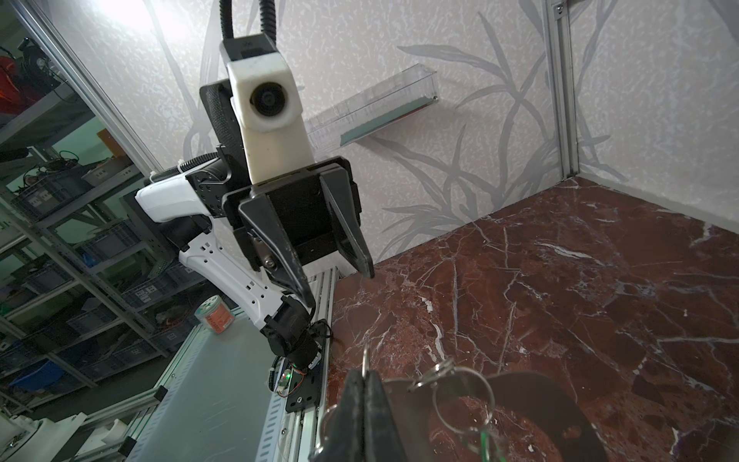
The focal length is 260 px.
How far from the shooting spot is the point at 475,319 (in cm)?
47.6

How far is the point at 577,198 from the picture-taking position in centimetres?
60.8

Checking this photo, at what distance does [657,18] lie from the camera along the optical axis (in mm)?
426

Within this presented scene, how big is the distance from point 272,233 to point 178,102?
69.3 centimetres

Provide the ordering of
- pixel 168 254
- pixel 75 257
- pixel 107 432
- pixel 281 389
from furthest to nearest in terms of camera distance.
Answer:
pixel 75 257 > pixel 107 432 > pixel 281 389 > pixel 168 254

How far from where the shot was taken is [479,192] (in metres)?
0.766

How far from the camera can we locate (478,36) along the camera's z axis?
60.6 centimetres

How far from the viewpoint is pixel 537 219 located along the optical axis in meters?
0.612

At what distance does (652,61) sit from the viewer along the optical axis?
45.4 centimetres

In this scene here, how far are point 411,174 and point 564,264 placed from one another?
404 millimetres

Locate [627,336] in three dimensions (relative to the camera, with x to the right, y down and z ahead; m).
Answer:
(0.366, 0.132, 0.354)

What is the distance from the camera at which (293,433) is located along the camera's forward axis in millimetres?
454

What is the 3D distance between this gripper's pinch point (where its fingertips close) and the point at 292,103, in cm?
14.7

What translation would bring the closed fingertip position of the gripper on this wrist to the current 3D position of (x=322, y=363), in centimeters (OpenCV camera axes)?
(-7.7, 20.6, 45.0)

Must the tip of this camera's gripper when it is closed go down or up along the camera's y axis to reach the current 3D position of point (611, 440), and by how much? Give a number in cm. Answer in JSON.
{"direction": "down", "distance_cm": 16.3}

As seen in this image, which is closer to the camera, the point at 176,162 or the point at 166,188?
the point at 166,188

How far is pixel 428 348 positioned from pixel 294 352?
25.9 centimetres

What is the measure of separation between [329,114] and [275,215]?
543mm

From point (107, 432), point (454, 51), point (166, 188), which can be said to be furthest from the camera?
point (107, 432)

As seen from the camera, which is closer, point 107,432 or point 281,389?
point 281,389

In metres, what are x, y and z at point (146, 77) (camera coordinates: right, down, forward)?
(-0.508, -0.347, 0.618)

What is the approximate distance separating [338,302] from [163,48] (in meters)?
0.700

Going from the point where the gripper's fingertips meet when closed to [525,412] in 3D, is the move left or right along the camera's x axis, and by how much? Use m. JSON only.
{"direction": "right", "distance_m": 0.217}

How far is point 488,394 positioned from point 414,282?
0.929 feet

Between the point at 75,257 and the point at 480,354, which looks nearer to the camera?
the point at 480,354

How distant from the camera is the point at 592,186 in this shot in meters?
0.615

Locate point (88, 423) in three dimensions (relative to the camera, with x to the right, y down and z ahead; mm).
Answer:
(-775, 510, 739)
